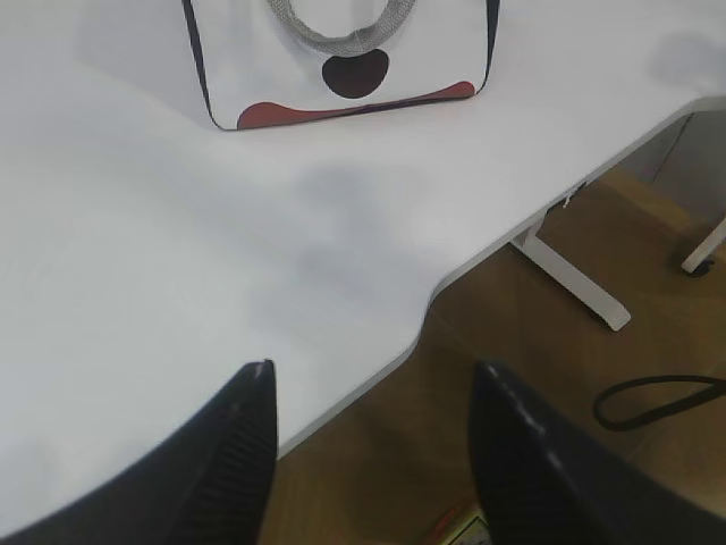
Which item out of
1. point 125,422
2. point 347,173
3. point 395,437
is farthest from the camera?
point 395,437

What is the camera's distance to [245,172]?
413 millimetres

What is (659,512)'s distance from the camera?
6.9 centimetres

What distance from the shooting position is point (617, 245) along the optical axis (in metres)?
1.233

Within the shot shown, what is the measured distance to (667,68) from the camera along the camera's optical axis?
20.09 inches

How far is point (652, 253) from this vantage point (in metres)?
1.223

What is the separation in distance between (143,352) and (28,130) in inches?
9.18

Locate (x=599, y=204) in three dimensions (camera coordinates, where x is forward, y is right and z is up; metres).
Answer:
(1.310, 0.552, 0.116)

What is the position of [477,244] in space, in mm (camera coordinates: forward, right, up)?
(375, 77, 7)

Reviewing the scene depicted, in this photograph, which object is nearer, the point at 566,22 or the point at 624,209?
the point at 566,22

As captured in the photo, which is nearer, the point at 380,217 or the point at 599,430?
the point at 380,217

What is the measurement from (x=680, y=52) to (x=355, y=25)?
0.341 m

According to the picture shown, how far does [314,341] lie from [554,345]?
2.799ft

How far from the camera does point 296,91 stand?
16.38 inches

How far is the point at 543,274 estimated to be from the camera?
1176mm

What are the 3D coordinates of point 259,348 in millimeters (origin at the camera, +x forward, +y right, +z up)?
(323, -60, -54)

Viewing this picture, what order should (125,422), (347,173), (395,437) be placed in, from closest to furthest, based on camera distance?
(125,422)
(347,173)
(395,437)

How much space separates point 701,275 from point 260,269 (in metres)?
1.142

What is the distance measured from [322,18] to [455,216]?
15.8 cm

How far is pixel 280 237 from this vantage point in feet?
1.227

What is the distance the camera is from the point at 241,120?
42.7 centimetres

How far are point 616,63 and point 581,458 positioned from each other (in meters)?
0.516

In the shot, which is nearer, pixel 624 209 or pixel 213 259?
pixel 213 259
